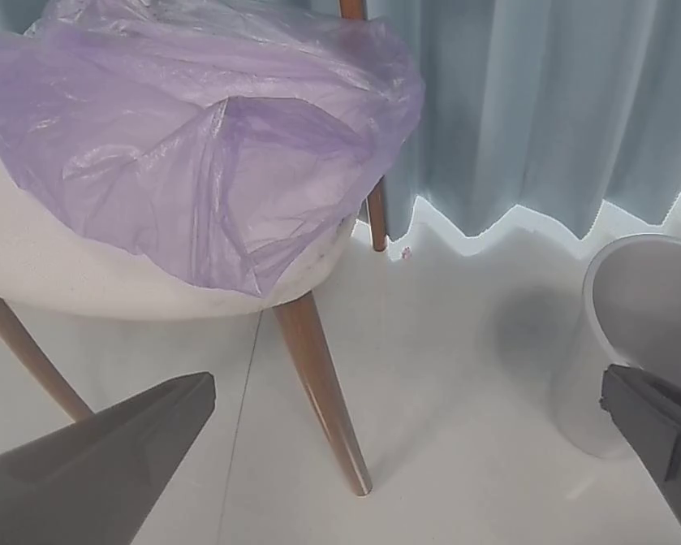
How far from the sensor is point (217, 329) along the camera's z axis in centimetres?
73.6

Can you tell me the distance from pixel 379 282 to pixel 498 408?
299 millimetres

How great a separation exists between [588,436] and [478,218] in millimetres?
401

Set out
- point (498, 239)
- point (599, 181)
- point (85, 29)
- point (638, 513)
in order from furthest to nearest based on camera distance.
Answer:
point (498, 239) > point (599, 181) > point (638, 513) > point (85, 29)

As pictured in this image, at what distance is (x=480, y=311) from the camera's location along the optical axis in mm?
694

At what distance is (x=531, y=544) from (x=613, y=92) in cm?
61.5

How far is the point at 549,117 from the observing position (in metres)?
0.593

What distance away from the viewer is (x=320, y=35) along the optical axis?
0.352 metres

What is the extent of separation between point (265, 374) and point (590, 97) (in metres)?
0.653

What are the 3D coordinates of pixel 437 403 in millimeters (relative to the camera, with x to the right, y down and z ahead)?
(134, 192, 601)

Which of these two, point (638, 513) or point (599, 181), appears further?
point (599, 181)

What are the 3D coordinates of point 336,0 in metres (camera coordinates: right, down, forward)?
(-0.014, -0.358, 0.485)

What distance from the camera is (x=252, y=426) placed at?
61.2 centimetres

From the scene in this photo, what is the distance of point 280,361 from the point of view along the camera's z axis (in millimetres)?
683

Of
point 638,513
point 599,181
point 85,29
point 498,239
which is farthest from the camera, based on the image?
point 498,239

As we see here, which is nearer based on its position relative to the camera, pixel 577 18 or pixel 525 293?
pixel 577 18

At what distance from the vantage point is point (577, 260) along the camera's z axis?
0.729m

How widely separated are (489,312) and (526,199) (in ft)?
0.763

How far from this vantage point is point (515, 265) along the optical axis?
748mm

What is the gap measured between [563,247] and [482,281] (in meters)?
0.191

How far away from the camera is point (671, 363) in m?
0.482

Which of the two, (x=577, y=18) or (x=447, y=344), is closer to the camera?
(x=577, y=18)

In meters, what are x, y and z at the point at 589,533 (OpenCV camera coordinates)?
(0.294, 0.347, 0.449)
